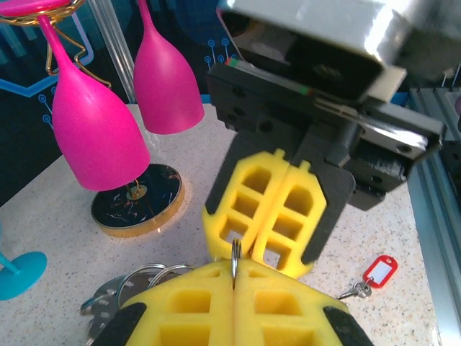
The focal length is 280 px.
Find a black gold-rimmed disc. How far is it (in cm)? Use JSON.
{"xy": [124, 216], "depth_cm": 43.0}
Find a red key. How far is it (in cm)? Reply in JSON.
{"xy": [383, 268], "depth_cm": 32.0}
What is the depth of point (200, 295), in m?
0.07
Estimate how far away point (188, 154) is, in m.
0.56
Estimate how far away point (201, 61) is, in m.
0.73
